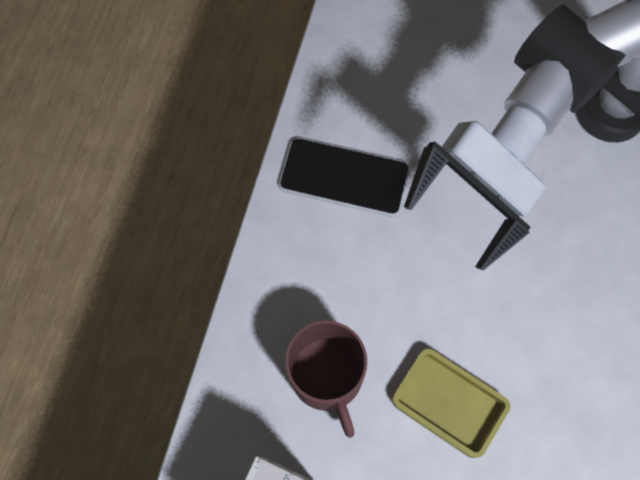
Grasp planning: width of the tray, in centimeters? Answer in a sentence.
=> Edge to edge, the tray spans 7.8 centimetres.
Camera distance of the phone, in centimeters? Answer in a sentence.
=> In camera coordinates, the phone has a depth of 92.7 centimetres.
Tell me how long the tray is, end to end. (in centimeters) Answer in a sentence.
=> Lengthwise, the tray comes in at around 11.6 centimetres.
